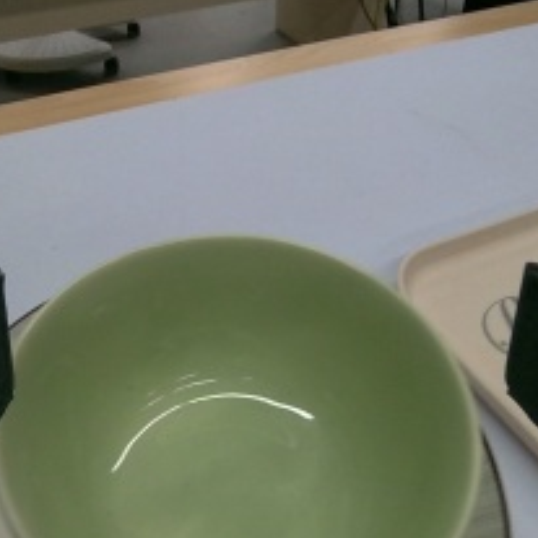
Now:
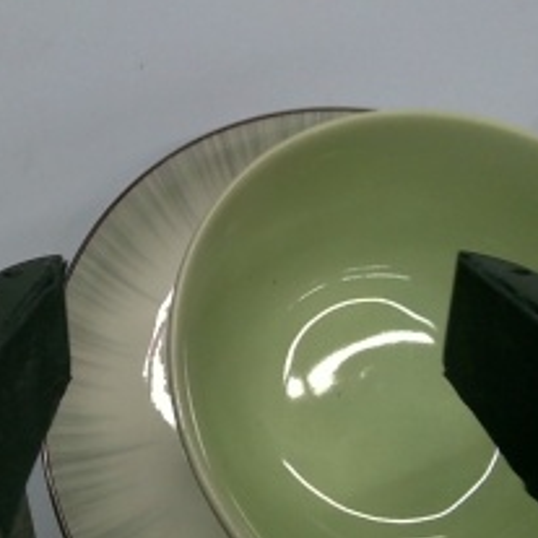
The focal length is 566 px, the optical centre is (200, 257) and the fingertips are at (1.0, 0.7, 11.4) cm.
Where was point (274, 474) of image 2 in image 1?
out of view
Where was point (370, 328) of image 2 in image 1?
[215, 423]
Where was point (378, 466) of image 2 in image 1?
out of view
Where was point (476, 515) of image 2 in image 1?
out of view
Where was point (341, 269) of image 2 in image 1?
[187, 373]
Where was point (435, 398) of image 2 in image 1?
[276, 483]
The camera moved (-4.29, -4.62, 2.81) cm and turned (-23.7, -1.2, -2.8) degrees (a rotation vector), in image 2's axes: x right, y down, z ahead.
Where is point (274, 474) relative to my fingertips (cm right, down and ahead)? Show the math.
In image 1: out of view, so can't triangulate
Depth ≈ 15.4 cm
Right of the camera = (x - centre x) * depth / focal length = (274 - 200) * 15.4 / 566 = 2.0 cm
Down from the camera = (y - centre y) * depth / focal length = (474 - 257) * 15.4 / 566 = 5.9 cm
From the fingertips = (right, down, depth) - fingertips = (2.0, 5.9, 15.4) - (1.0, 0.7, 11.4) = (1.0, 5.2, 4.0) cm
Would the fingertips close on that exact spot? no
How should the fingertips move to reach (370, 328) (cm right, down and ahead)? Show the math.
In image 1: (215, 423)
Lens distortion: small
Without the rotation = (215, 423) rotated by (23.7, 1.2, 2.8) degrees = (224, 185)
Disparity in x = 224 - 370 = -146 px
Pixels from centre = 224 - 200 = 24 px
Depth = (focal length * move right - pixels from centre * move ahead) / disparity = (566 * (-4.29) - 24 * 2.81) / (-146) = (-2428.14 - 67.44) / (-146) = -2495.58 / (-146) = 17.1 cm
Right of the camera = (x - centre x) * depth / focal length = (370 - 200) * 17.1 / 566 = 5.1 cm
Down from the camera = (y - centre y) * depth / focal length = (328 - 257) * 17.1 / 566 = 2.1 cm
From the fingertips = (right, down, depth) - fingertips = (5.1, 2.1, 17.1) - (1.0, 0.7, 11.4) = (4.1, 1.4, 5.7) cm
Would the fingertips close on that exact spot? no
